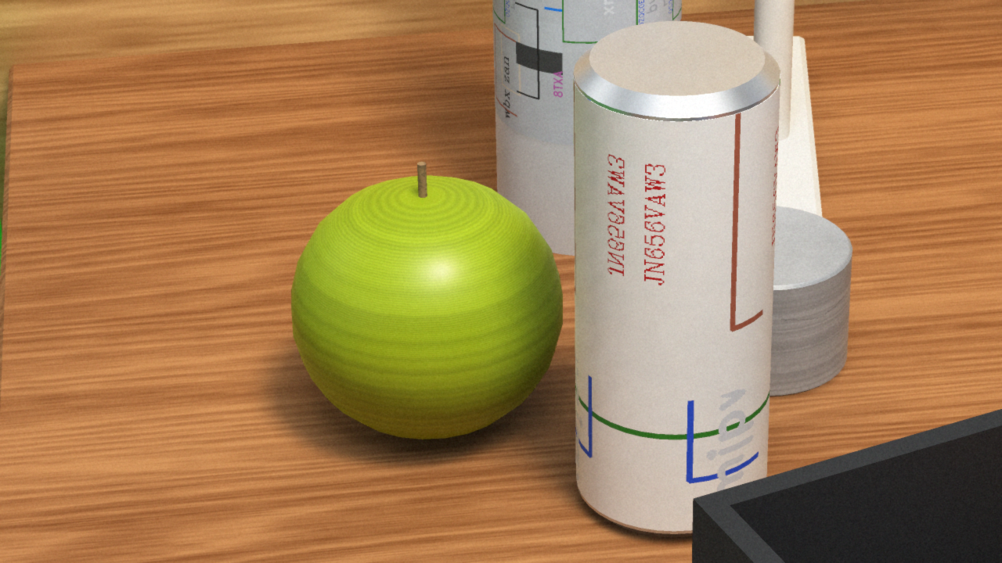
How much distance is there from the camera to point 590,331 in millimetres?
729

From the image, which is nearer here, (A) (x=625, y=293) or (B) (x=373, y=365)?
(A) (x=625, y=293)

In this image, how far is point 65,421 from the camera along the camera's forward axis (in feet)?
2.65

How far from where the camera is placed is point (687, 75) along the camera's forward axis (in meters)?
0.69

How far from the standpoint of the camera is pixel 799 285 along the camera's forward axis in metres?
0.79

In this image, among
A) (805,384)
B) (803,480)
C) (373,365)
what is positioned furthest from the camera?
(805,384)

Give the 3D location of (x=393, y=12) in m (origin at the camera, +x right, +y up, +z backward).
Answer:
(-0.040, 0.101, -1.033)

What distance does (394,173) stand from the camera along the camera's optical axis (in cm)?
94.1

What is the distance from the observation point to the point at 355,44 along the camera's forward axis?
1.03 metres

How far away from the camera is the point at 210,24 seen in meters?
1.02

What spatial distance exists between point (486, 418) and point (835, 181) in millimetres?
205

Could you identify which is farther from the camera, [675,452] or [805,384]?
[805,384]

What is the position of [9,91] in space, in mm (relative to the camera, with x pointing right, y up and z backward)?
(-180, 70, -1006)

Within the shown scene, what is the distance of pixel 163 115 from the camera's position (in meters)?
0.98

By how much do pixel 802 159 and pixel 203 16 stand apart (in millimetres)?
243

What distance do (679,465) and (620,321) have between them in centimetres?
4.5

